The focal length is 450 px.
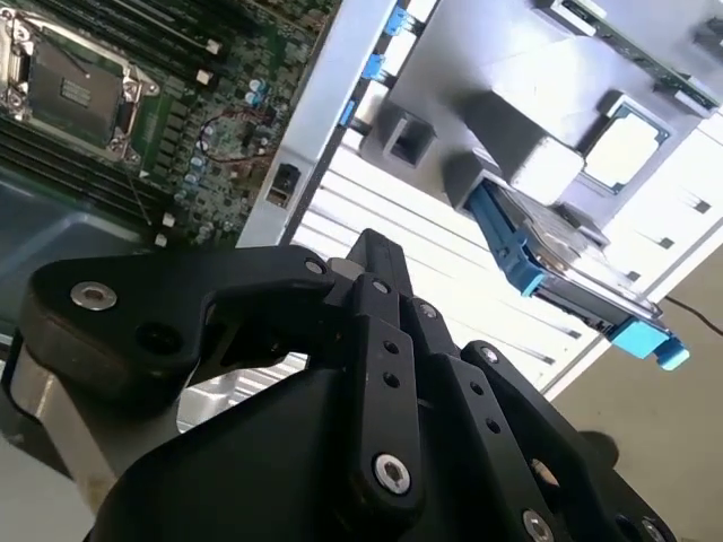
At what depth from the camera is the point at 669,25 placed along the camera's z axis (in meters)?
0.300

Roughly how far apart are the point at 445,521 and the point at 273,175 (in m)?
0.154

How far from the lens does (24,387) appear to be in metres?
0.072

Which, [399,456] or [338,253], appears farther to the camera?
[338,253]

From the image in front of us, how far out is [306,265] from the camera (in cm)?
11.0

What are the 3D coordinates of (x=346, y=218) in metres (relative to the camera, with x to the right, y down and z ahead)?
(-0.012, -0.045, 0.386)

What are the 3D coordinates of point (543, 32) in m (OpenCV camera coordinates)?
(0.126, -0.164, 0.305)

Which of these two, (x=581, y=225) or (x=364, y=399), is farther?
(x=581, y=225)

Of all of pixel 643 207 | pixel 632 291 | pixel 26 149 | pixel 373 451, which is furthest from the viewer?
pixel 643 207

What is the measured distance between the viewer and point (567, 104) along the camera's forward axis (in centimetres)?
32.8

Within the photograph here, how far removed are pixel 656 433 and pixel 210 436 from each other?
6.984 feet

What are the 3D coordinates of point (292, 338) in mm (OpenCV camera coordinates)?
(-17, 17, 111)

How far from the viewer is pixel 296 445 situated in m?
0.068

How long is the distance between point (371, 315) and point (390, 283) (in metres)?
0.023

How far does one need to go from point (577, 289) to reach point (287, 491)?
22.0 cm

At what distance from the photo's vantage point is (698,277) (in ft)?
4.379

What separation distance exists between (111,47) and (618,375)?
5.735 feet

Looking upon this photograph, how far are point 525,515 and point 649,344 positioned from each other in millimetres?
236

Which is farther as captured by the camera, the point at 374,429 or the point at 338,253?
the point at 338,253

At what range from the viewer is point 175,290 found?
8.1 centimetres

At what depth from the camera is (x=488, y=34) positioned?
0.307 meters

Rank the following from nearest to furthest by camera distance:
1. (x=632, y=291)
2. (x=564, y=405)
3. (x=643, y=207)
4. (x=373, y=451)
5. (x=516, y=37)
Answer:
(x=373, y=451), (x=632, y=291), (x=516, y=37), (x=643, y=207), (x=564, y=405)

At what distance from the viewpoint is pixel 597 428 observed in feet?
5.632
